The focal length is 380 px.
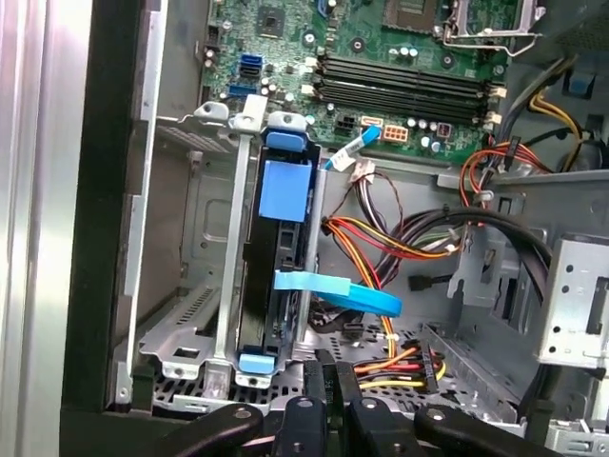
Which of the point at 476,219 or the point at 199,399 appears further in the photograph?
the point at 476,219

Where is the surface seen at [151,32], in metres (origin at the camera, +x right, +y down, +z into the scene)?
(-0.064, -0.084, 0.155)

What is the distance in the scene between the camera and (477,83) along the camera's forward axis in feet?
0.997

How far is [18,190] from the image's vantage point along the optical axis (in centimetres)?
32.4

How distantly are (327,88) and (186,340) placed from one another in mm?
217

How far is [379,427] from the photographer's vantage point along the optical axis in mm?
97

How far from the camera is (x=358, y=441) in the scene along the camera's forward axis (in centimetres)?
10.0

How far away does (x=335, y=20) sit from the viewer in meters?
0.302

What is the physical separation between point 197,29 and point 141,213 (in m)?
0.183

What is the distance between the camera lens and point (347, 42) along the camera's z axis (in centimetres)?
30.6

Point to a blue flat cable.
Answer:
[343,293]

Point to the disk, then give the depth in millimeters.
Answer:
(285, 190), 174 millimeters

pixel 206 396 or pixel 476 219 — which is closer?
pixel 206 396

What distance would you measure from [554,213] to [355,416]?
0.654ft

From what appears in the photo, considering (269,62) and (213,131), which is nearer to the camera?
(213,131)

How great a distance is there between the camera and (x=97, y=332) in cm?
16.0

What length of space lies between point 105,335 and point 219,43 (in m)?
0.236

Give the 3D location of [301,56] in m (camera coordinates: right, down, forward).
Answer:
(-0.003, -0.144, 0.305)

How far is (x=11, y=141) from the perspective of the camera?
0.319 m
